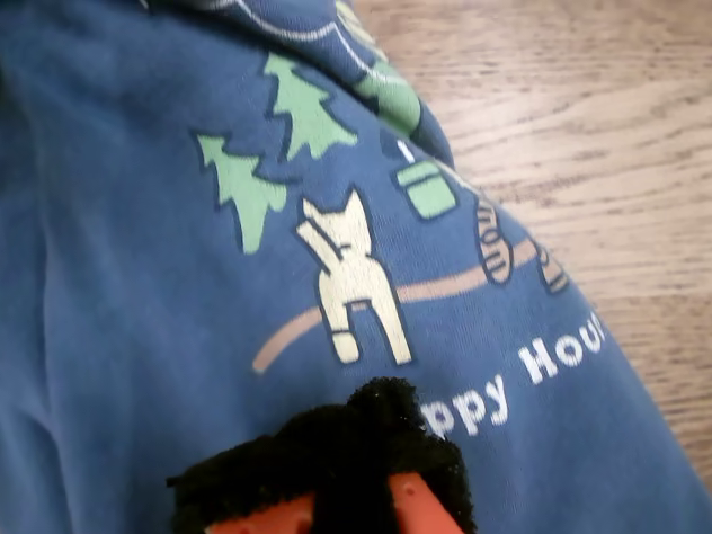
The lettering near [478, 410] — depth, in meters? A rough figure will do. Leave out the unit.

0.10

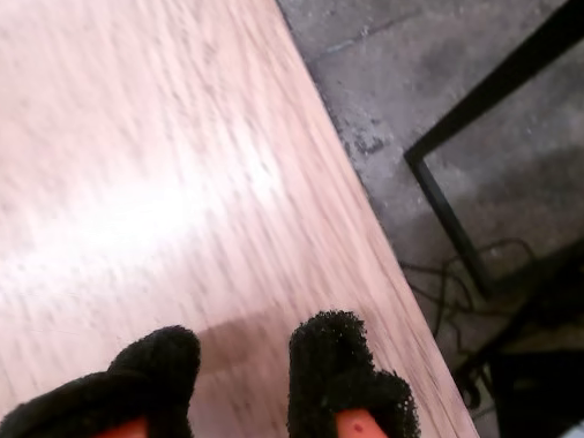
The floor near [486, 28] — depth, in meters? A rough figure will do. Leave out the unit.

0.52

